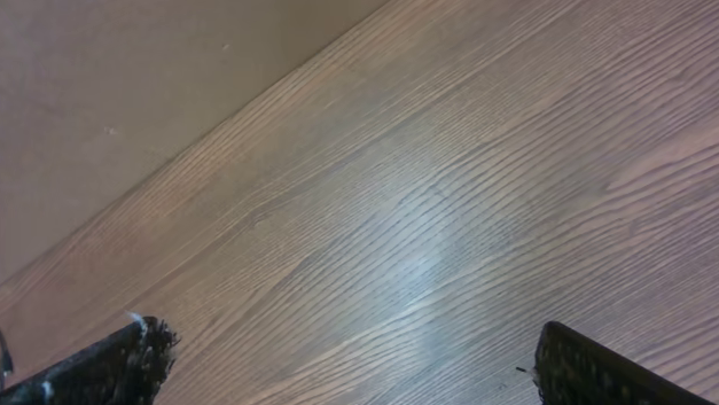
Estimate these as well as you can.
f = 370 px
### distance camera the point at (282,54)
52 centimetres

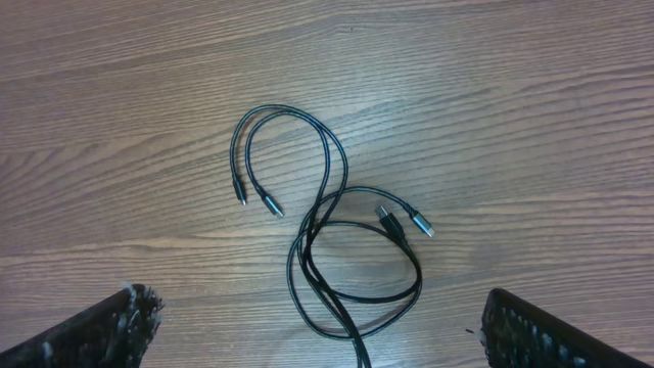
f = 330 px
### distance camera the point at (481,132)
35 centimetres

